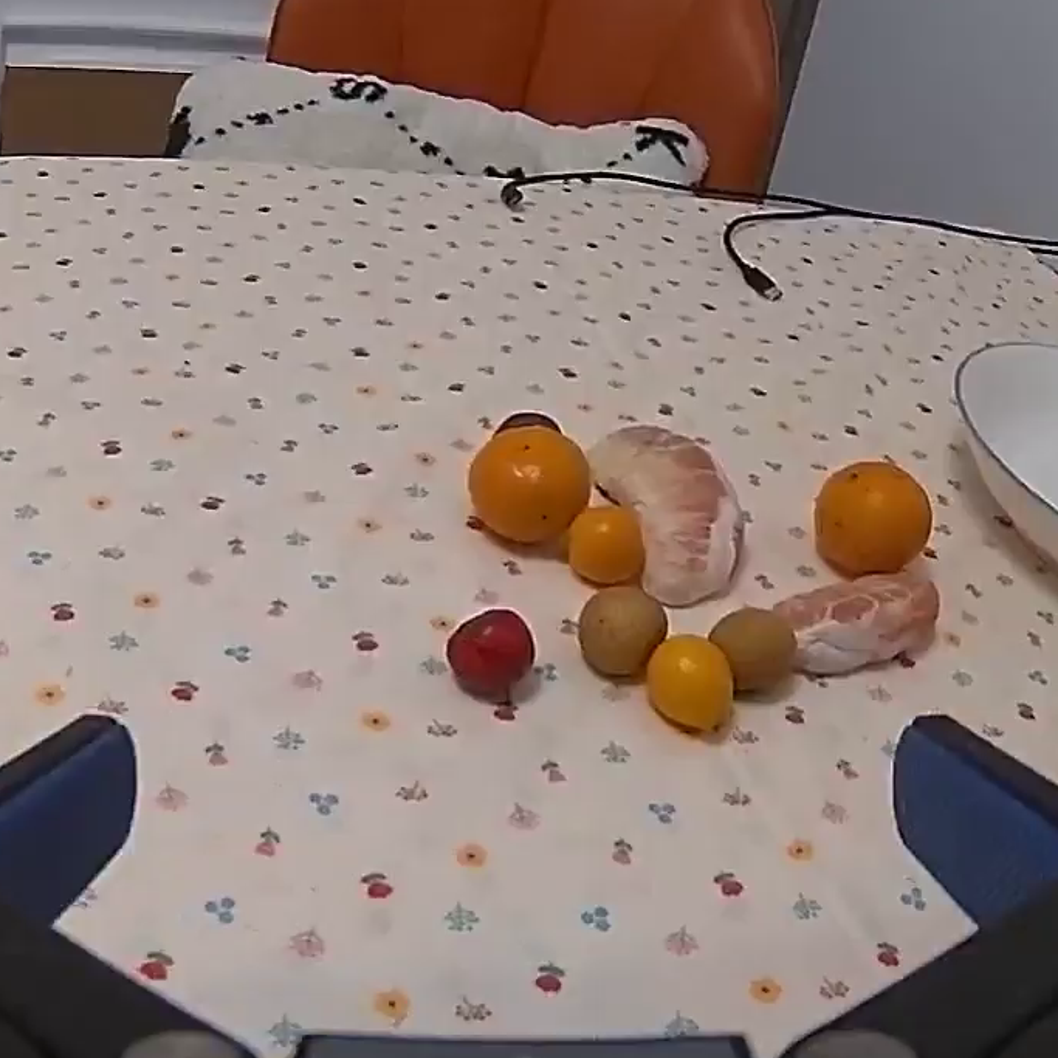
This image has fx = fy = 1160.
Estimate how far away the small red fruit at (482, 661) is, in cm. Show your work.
True size ≈ 2.6 cm
Endpoints: (463, 688), (518, 613)
Apparent size = sqrt((518 - 463)^2 + (688 - 613)^2) = 93 px
Distance = focal length * true size / apparent size = 1160 * 2.6 / 93 = 32.4 cm
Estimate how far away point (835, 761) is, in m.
0.321
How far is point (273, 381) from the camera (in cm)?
44.1
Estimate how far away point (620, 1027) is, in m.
0.237
